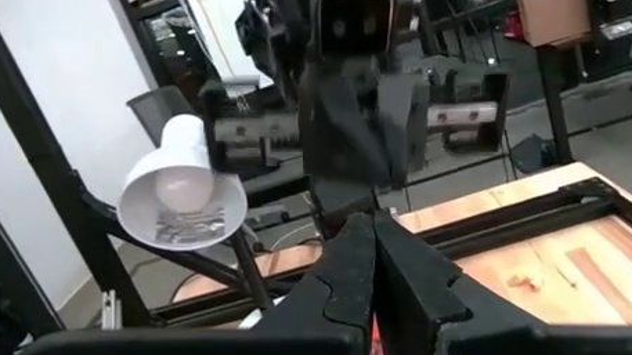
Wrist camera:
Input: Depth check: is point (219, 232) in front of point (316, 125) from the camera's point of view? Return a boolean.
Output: False
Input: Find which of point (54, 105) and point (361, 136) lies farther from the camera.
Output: Point (54, 105)
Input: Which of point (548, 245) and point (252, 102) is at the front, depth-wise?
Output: Point (252, 102)
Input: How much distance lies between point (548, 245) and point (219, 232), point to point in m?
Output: Roughly 0.432 metres
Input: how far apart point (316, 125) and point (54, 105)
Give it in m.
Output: Roughly 2.956 metres
